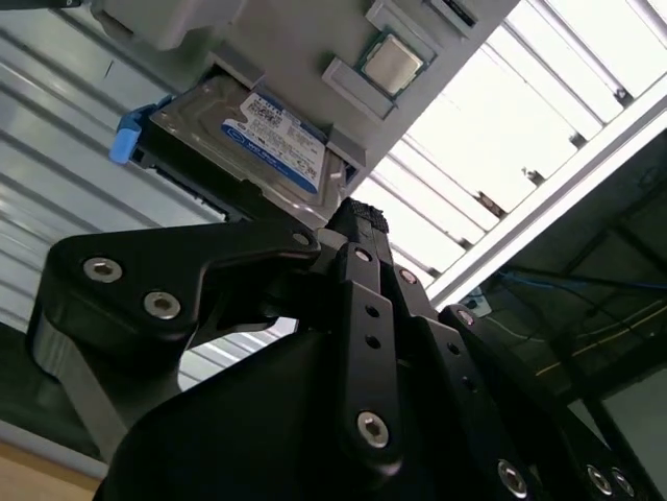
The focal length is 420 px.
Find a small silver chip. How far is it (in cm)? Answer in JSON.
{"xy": [392, 65], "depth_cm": 28.0}
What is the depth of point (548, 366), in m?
1.570
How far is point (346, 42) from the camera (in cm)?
28.1
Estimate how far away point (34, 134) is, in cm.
33.4
